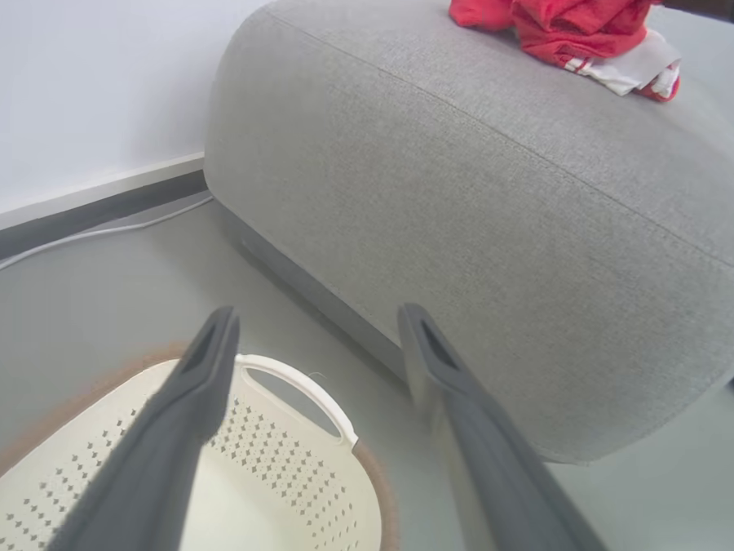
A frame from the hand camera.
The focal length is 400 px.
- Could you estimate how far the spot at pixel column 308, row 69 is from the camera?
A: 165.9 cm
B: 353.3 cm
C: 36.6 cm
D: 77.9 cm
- C
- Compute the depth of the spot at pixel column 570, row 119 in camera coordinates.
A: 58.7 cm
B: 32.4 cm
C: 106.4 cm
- B
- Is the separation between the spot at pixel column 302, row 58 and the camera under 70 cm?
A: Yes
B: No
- A
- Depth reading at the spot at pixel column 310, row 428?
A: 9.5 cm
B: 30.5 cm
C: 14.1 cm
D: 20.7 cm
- B
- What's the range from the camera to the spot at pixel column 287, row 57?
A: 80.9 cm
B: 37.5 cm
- B
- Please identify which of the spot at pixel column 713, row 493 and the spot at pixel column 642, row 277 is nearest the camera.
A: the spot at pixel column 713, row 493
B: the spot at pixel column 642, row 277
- B
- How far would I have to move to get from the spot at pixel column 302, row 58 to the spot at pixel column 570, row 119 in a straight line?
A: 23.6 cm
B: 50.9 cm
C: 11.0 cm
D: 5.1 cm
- A
